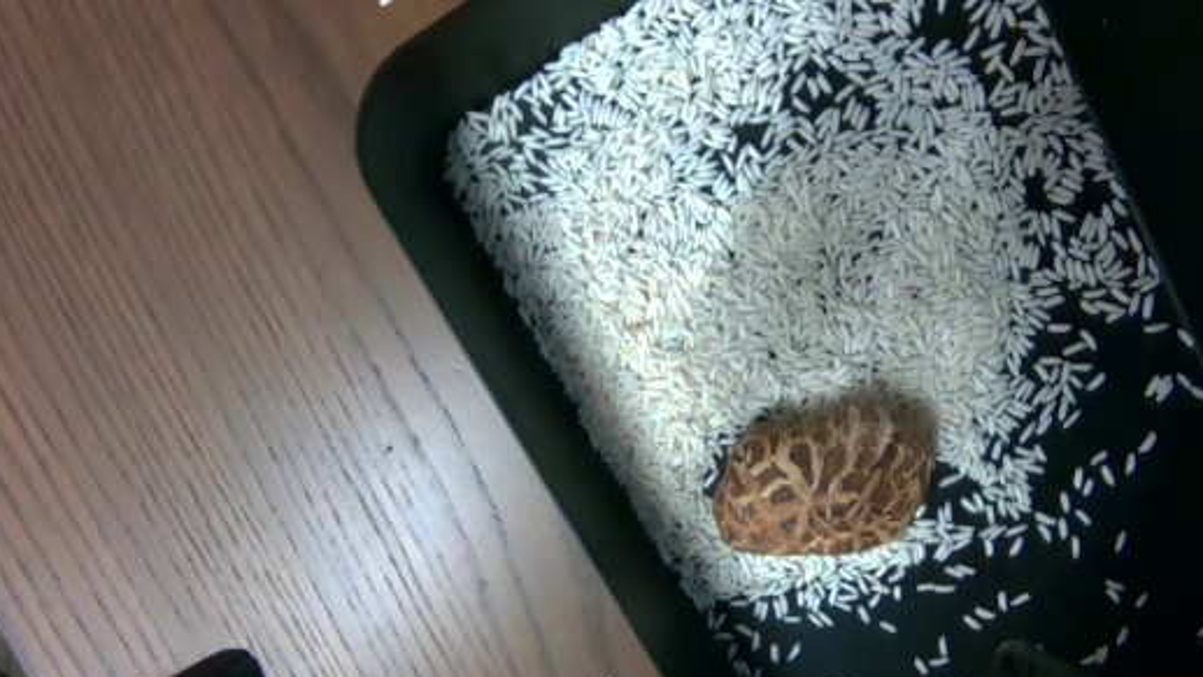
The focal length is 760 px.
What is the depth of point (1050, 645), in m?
0.24
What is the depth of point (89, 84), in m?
0.23
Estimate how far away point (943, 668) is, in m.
0.24
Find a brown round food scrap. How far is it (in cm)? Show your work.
Position in the image: (822, 475)
Opposite edges: (715, 504), (933, 454)
Apparent size = sqrt((933 - 715)^2 + (504 - 454)^2) = 224 px
Real size ≈ 6.4 cm
Distance = focal length * real size / apparent size = 760 * 6.4 / 224 = 21.7 cm
